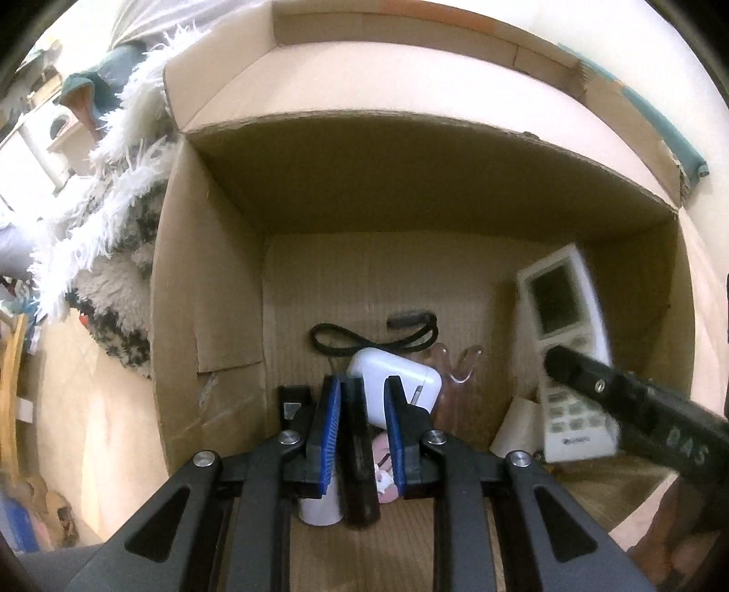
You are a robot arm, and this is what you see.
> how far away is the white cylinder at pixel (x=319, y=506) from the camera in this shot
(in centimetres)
12.3 cm.
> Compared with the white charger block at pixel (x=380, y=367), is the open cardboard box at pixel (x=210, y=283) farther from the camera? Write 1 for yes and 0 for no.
0
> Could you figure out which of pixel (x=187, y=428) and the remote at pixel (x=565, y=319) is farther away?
The remote at pixel (x=565, y=319) is further.
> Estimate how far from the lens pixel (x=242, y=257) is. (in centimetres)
Approximately 13.2 cm.
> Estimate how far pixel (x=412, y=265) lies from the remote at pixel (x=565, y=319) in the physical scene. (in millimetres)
They're about 99 mm apart.
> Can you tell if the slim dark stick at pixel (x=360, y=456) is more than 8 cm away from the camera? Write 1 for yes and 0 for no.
1
